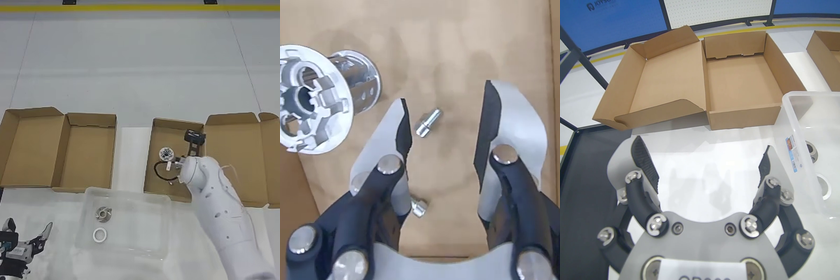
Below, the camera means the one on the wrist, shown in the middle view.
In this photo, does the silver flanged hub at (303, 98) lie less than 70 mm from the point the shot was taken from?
no
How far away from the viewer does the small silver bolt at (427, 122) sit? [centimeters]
roughly 17.3 cm
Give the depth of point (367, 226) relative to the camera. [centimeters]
roughly 7.5 cm
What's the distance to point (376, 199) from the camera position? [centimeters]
roughly 8.1 cm
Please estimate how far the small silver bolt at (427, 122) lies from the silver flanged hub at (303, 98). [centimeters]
roughly 7.6 cm
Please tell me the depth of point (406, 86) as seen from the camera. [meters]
roughly 0.171 m
